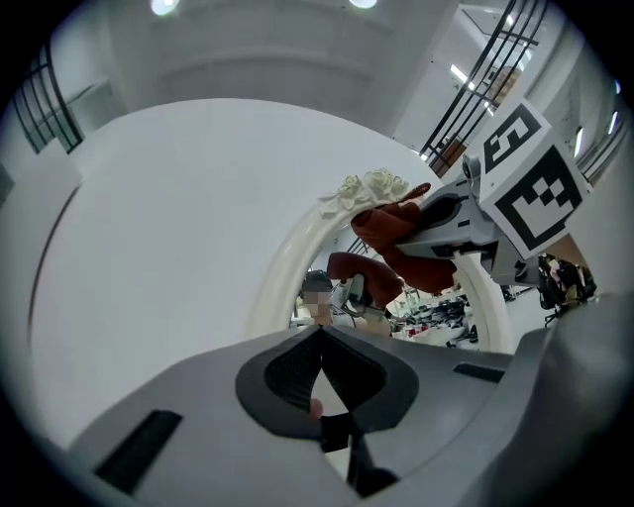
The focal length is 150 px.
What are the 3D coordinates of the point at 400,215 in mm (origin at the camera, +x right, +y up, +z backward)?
(86, 38, -143)

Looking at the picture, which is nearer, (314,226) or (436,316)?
(314,226)

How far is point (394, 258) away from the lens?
0.572 ft

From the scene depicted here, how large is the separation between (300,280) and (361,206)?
6.25 inches

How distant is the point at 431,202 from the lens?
6.02 inches

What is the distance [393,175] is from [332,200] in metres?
0.159

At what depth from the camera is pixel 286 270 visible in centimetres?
16.3

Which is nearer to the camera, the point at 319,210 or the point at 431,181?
the point at 319,210

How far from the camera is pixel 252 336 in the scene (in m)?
0.128

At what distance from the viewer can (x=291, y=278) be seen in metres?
0.161

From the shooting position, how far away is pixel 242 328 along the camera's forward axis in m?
0.130

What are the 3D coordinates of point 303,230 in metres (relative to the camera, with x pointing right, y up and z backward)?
(-0.019, 0.027, -0.191)

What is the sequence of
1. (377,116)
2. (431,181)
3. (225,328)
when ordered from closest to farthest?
(225,328)
(431,181)
(377,116)

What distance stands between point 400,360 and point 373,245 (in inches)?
5.20

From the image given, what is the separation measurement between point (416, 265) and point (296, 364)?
15.8 centimetres

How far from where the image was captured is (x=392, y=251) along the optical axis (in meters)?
0.172

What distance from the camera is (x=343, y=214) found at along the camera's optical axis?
0.220 meters

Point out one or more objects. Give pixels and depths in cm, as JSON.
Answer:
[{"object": "cloth", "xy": [396, 233], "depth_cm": 15.1}]
